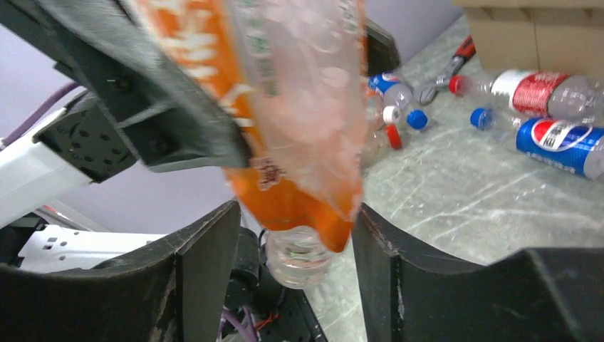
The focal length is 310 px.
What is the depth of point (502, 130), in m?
0.445
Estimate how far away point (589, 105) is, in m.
0.343
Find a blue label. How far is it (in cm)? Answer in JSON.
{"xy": [558, 142], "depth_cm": 33.5}
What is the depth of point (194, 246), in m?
0.089
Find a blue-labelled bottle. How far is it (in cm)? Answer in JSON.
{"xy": [401, 106], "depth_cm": 53.7}
